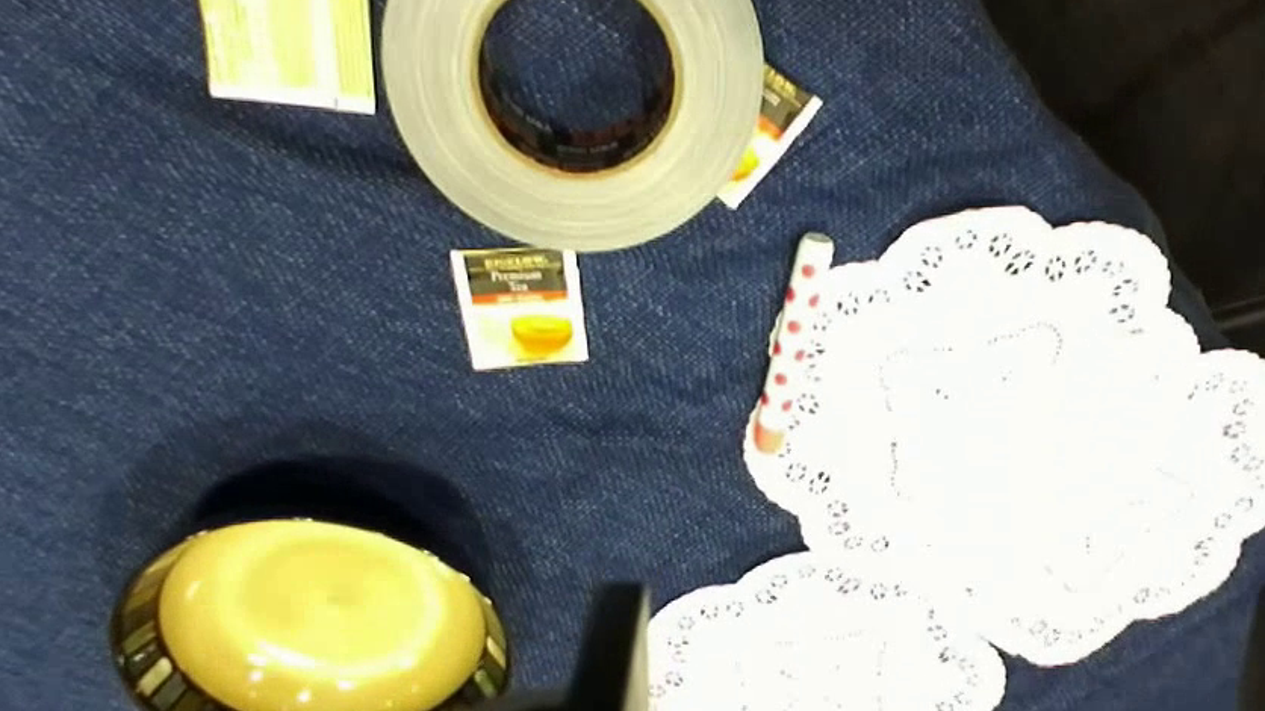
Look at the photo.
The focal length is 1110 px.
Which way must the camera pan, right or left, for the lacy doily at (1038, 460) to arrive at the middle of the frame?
Right
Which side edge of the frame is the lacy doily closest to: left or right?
Right
